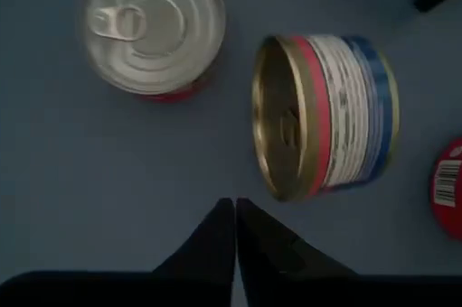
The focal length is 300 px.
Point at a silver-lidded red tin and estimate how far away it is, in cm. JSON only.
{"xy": [155, 42], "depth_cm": 16.8}
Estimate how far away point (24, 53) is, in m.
0.203
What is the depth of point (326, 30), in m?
0.193
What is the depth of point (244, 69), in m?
0.195
